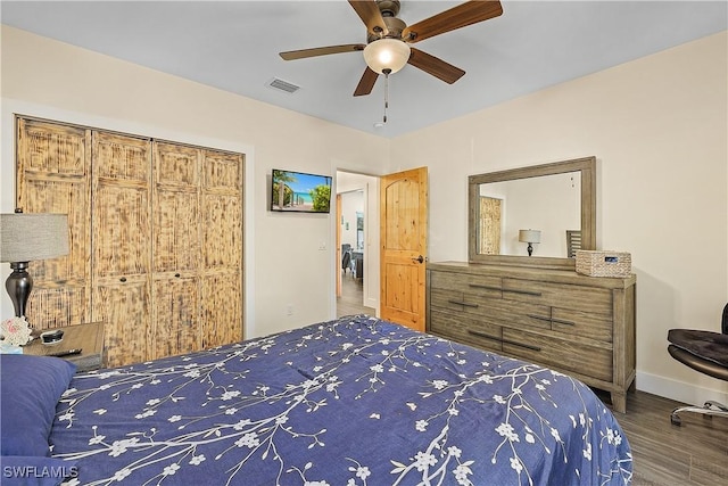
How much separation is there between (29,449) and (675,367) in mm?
3760

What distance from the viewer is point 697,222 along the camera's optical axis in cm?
244

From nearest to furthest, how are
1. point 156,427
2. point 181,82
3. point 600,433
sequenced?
point 156,427, point 600,433, point 181,82

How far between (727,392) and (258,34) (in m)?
4.28

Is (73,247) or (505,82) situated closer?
(73,247)

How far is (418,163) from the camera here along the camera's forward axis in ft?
14.8

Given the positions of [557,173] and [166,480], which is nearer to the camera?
[166,480]

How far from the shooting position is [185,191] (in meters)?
3.09

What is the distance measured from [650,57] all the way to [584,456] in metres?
3.13

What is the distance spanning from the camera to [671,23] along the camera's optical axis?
2234 millimetres

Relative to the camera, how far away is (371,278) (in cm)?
597

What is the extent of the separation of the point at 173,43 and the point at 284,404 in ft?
9.03

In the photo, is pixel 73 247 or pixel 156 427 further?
pixel 73 247

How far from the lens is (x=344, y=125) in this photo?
169 inches

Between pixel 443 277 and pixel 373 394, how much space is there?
2.40 metres

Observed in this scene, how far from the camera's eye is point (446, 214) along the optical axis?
13.6ft

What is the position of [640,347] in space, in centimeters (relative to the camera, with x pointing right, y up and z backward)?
(233, -88, -271)

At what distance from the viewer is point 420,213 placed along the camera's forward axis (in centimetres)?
418

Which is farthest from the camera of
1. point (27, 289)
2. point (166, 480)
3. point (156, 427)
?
point (27, 289)

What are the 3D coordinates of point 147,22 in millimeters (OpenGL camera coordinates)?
(-1498, 1525, -2229)

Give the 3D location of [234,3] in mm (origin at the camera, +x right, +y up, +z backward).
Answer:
(-821, 1519, -2051)

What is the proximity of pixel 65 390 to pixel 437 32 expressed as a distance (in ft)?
8.08

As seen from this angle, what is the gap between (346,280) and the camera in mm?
8648
